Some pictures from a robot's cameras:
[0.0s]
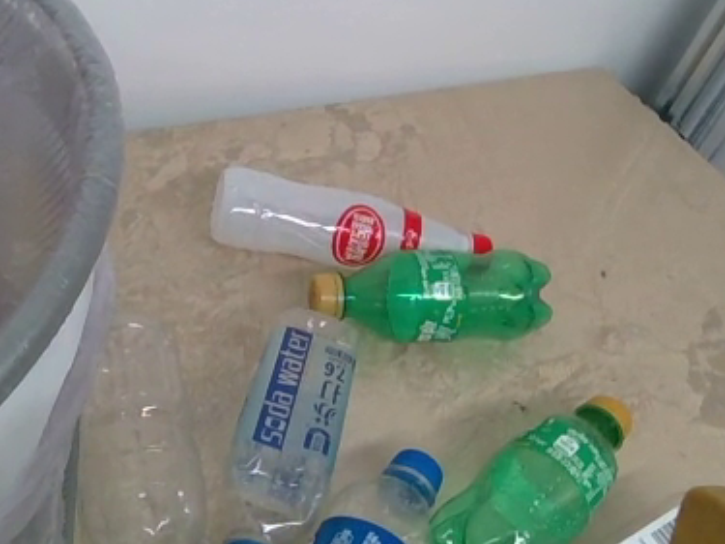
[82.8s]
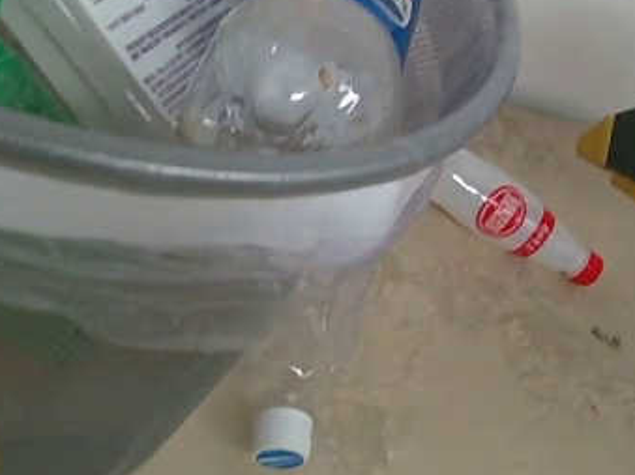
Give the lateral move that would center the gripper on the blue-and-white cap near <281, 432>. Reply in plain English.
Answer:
The side-to-side move that centers the gripper on the blue-and-white cap near <281, 432> is 3.2 cm left.
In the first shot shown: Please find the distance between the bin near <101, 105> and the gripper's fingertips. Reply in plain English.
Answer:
From the end effector fingertips to the bin near <101, 105> it is 12.8 cm.
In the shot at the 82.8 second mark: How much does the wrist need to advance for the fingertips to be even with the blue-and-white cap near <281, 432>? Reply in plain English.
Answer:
Counting only the direction the gripper points, the blue-and-white cap near <281, 432> is ahead of the jaw tips by 19.8 cm.
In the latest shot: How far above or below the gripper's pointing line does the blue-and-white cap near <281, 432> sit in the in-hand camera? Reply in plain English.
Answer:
The vertical component of the blue-and-white cap near <281, 432>'s offset from the gripper axis, in the wrist image, is 22.0 cm down.
